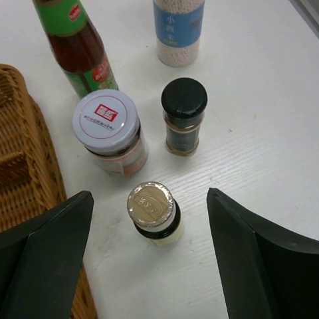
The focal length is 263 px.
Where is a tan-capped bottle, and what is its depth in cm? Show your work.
Location: (153, 212)
Opposite edges: (134, 224), (176, 202)
Size in the image = √((176 - 134)² + (224 - 202)²) = 47 px
Real size ≈ 3.0 cm
Distance from the camera = focal length × real size / size in the image = 263 × 3.0 / 47 = 16.8 cm
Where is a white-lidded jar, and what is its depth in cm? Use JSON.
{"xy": [107, 129], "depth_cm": 23.5}
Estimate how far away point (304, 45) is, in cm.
36.6
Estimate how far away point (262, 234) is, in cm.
8.1
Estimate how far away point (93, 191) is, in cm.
31.5
